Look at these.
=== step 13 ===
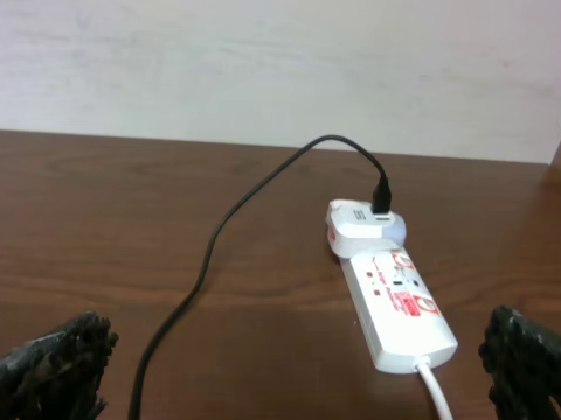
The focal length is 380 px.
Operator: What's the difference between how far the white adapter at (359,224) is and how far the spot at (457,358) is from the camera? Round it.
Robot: 2 in
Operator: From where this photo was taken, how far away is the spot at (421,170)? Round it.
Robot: 23 in
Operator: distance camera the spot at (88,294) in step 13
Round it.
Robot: 12 in
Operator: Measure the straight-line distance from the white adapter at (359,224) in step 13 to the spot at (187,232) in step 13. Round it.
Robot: 7 in
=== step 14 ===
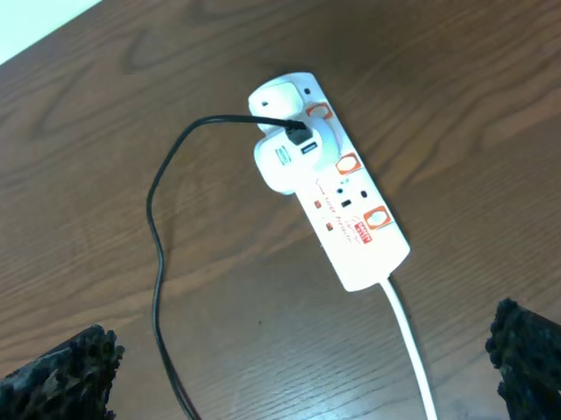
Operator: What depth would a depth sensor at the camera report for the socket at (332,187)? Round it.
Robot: 13 in
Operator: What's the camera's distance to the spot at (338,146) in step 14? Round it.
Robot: 12 in
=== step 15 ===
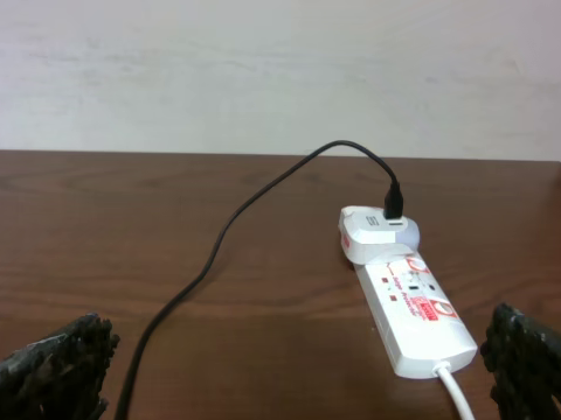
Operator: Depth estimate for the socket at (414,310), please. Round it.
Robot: 12 in
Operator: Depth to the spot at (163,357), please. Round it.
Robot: 11 in
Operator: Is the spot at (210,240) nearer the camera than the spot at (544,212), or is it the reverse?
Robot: the spot at (210,240)
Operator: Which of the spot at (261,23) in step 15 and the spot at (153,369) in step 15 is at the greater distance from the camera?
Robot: the spot at (261,23) in step 15
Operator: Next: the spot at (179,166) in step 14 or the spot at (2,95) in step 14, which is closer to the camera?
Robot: the spot at (179,166) in step 14
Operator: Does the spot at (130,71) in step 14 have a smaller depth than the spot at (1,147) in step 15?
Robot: yes
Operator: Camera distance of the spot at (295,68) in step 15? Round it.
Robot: 22 in
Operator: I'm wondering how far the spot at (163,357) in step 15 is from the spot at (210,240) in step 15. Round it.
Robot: 6 in
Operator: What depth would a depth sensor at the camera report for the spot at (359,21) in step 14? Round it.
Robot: 15 in
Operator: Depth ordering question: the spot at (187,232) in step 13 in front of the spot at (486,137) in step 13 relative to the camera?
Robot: yes
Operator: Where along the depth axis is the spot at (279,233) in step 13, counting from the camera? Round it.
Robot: 16 in
